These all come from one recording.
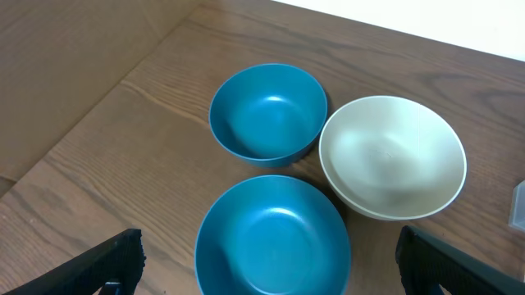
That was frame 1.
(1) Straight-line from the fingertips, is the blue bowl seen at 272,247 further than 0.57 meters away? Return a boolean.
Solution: False
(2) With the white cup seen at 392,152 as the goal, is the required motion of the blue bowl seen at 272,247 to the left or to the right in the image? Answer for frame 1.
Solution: Right
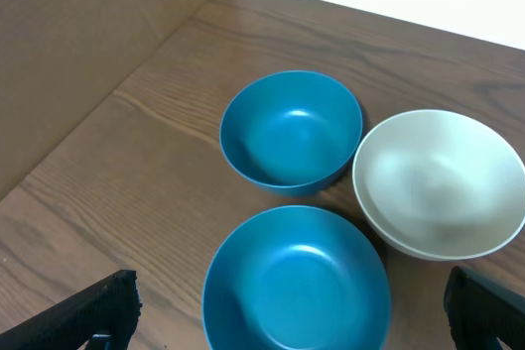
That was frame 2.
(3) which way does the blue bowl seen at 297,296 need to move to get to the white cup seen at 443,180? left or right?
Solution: Right
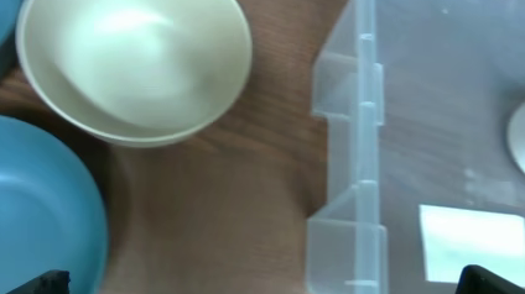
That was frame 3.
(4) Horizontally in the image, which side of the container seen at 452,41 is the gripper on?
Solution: Left
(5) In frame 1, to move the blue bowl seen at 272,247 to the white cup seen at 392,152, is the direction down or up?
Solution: Up
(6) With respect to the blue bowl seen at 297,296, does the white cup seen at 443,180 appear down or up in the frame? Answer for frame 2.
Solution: Up
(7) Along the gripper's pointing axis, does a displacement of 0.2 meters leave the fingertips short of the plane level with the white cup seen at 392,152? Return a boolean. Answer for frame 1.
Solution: True
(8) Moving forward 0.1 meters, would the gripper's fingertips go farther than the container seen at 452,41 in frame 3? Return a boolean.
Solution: False
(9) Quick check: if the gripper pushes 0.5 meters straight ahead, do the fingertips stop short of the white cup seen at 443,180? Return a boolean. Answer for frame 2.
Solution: False
